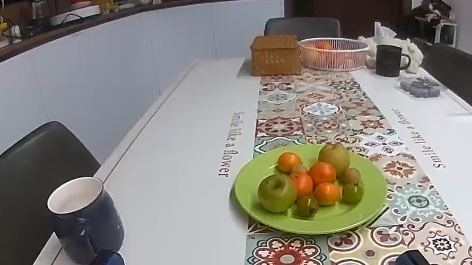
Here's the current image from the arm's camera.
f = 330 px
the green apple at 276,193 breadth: 4.7 cm
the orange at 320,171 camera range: 45.2 cm
